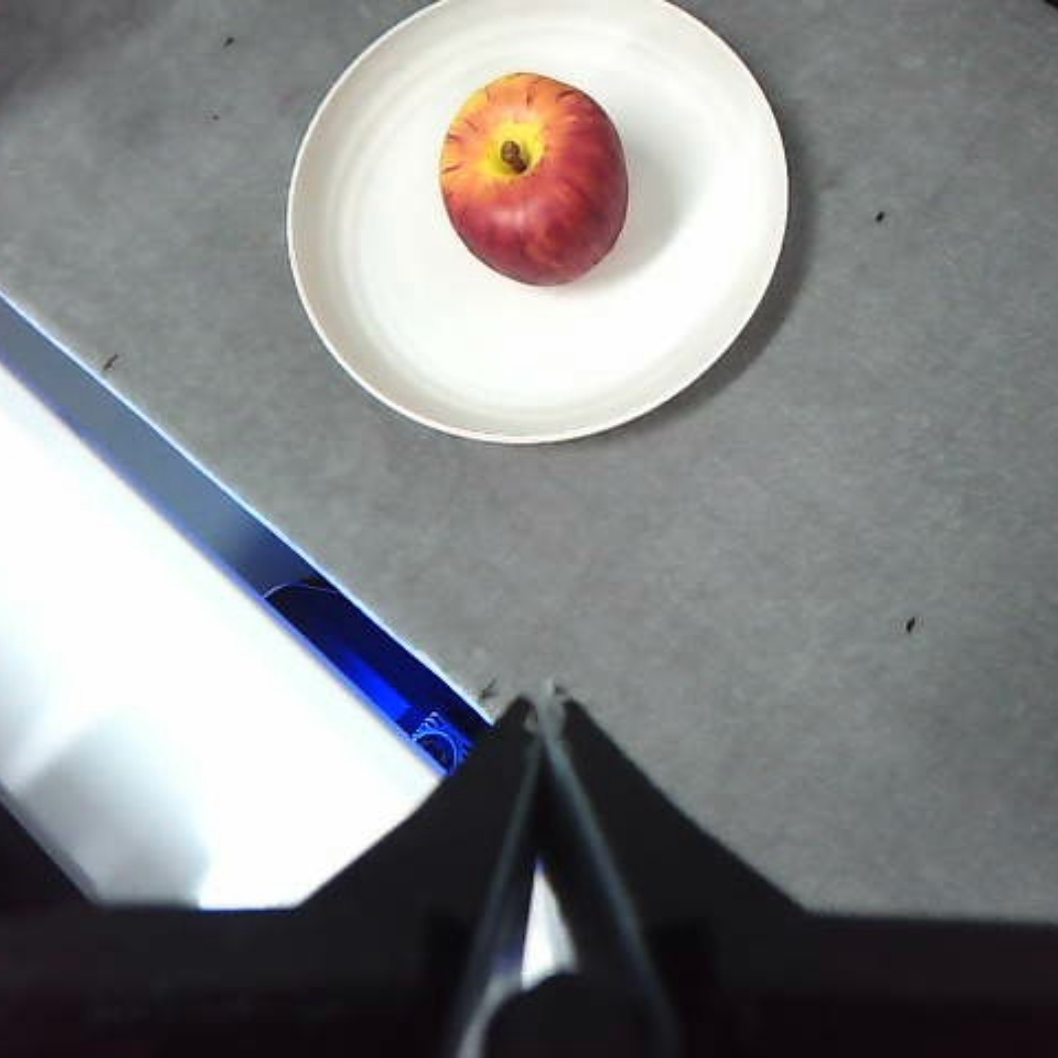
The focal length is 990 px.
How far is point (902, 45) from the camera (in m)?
0.418
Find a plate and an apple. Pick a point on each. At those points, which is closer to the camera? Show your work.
Plate: at (490, 358), depth ~ 40.7 cm
Apple: at (530, 155), depth ~ 36.0 cm
Depths: 36.0 < 40.7
Answer: apple
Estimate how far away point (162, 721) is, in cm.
39.8
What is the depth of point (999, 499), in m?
0.377
